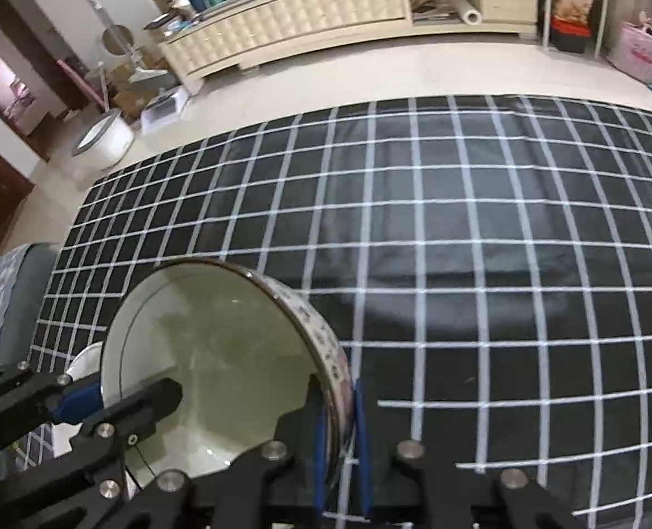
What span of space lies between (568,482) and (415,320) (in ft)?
0.617

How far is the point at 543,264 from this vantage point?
9.96 inches

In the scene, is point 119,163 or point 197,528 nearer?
point 197,528

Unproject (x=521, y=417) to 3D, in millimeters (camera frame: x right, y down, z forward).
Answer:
(147, 112, 203)

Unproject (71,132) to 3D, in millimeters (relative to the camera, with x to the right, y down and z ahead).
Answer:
(-2315, -1265, 2269)

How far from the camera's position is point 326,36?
1.273 metres

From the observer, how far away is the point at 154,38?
1.211 metres

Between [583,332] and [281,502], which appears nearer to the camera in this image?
[281,502]

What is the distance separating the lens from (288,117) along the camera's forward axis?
44.3 centimetres

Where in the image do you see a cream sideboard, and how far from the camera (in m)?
(311,27), 1.236 m

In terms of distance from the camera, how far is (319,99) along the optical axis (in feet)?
3.886

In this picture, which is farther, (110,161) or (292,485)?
(110,161)

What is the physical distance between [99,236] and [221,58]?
133.5cm

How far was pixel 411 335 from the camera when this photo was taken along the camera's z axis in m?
0.260

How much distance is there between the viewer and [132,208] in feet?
1.512

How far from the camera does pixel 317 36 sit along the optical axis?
1.271 m

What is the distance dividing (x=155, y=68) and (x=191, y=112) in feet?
1.174

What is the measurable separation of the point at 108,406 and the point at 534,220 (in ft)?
1.125
